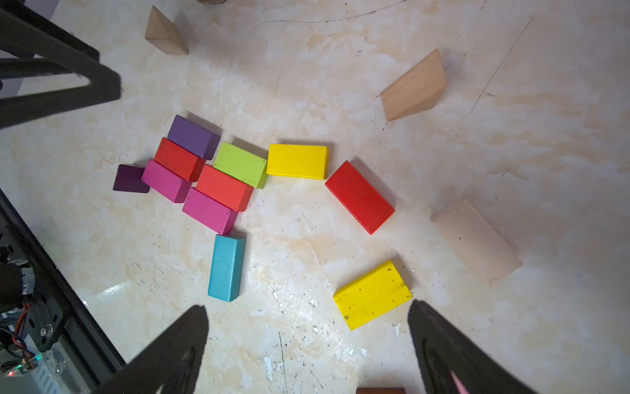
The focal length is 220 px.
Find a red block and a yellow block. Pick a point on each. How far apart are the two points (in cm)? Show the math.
Red block: pixel (359, 197), depth ~ 20.1 cm
Yellow block: pixel (372, 295), depth ~ 19.1 cm
Difference across the image ~ 8.0 cm
Depth difference = 20.1 - 19.1 = 1.0 cm
Straight-line distance = sqrt(difference across the image**2 + depth difference**2) = sqrt(8.0**2 + 1.0**2) = 8.1 cm
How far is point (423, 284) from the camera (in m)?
0.20
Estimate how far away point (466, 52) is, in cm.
20.0
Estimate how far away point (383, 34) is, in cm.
22.2
